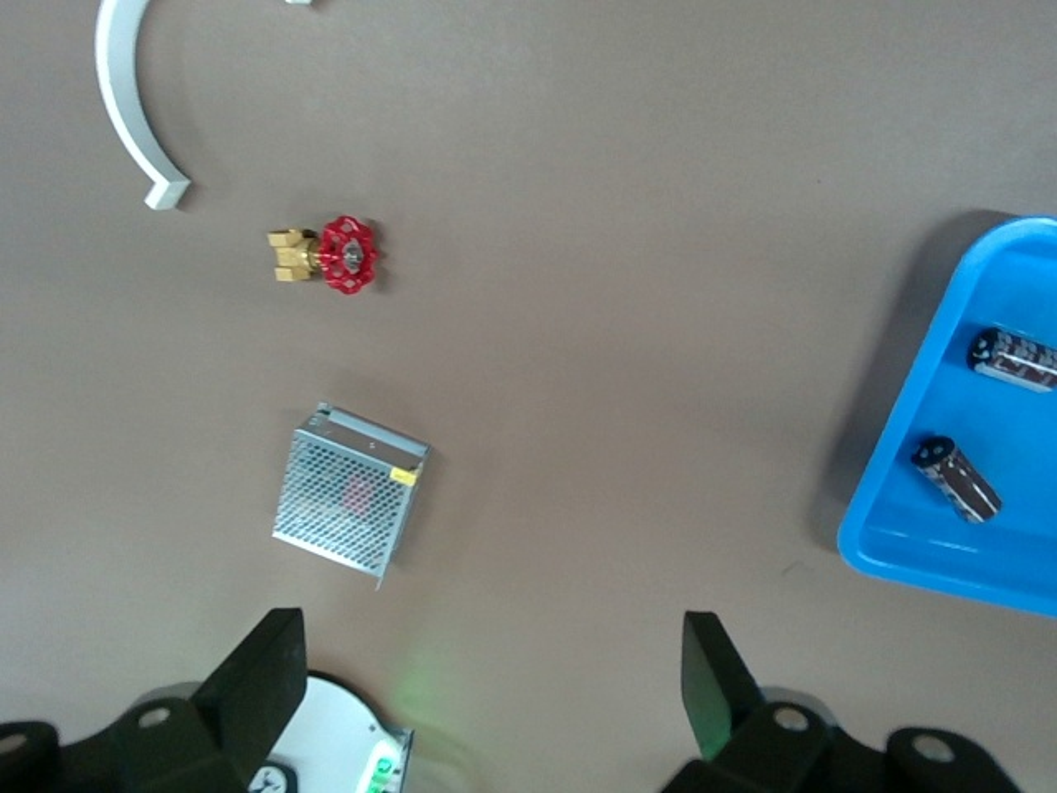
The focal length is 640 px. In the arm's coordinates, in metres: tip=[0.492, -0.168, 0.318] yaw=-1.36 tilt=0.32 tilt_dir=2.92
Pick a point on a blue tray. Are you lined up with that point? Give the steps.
Blue tray: pixel (904, 536)
Spot straight below the gripper: (578, 325)
Gap right in the picture ≈ 0.251 m
Gap up in the picture ≈ -0.159 m
Picture right, in the arm's axes = (cos(yaw), sin(yaw)) = (cos(-1.36), sin(-1.36)) = (0.209, -0.978)
Picture up, in the arm's axes = (-sin(yaw), cos(yaw)) = (0.978, 0.209)
Move = gap right × picture right + gap up × picture up = 0.251 × (0.209, -0.978) + (-0.159) × (0.978, 0.209) = (-0.103, -0.279) m
New position = tip + move = (0.492, -0.168) + (-0.103, -0.279) = (0.389, -0.447) m
Length of the move = √((-0.103)² + (-0.279)²) = 0.297 m
Lined up (within 0.02 m)? 0.297 ≥ 0.02, so no
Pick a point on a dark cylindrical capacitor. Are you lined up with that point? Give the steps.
Dark cylindrical capacitor: pixel (1003, 356)
Spot straight below the gripper: (578, 325)
Gap right in the picture ≈ 0.269 m
Gap up in the picture ≈ -0.004 m
Picture right, in the arm's axes = (cos(yaw), sin(yaw)) = (cos(-1.36), sin(-1.36)) = (0.209, -0.978)
Picture up, in the arm's axes = (-sin(yaw), cos(yaw)) = (0.978, 0.209)
Move = gap right × picture right + gap up × picture up = 0.269 × (0.209, -0.978) + (-0.004) × (0.978, 0.209) = (0.052, -0.264) m
New position = tip + move = (0.492, -0.168) + (0.052, -0.264) = (0.544, -0.432) m
Length of the move = √(0.052² + (-0.264)²) = 0.269 m
Lined up (within 0.02 m)? 0.269 ≥ 0.02, so no
